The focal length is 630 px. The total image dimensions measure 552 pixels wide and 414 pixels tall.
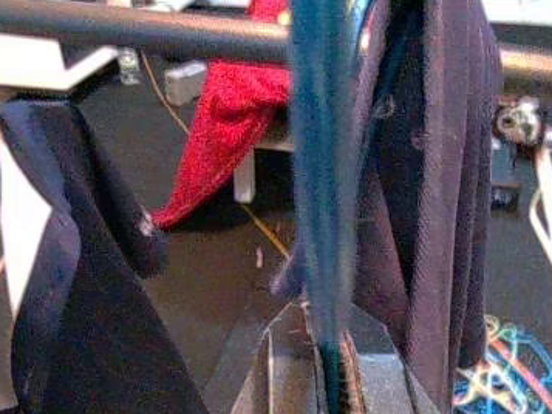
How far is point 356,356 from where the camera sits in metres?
0.085

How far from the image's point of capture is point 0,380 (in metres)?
0.400

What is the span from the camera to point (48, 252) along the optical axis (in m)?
0.396

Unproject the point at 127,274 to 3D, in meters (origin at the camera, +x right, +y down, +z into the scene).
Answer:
(-0.122, 0.056, 0.513)

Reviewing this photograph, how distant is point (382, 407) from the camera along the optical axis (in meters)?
0.078

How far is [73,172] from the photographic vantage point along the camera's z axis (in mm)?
447

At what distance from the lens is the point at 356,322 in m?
0.091

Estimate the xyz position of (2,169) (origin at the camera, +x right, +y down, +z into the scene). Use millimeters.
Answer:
(-171, -23, 393)

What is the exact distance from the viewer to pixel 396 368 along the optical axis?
84 mm

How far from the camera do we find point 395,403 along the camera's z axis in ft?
0.258

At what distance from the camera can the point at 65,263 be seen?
40.2 centimetres
